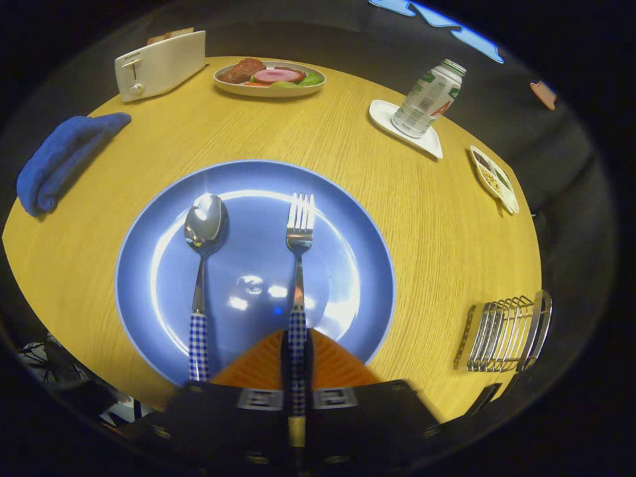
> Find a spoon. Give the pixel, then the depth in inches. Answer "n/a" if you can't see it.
<204, 228>, 5.6 inches
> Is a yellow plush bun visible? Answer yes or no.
No
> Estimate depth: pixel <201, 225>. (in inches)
About 5.6 inches
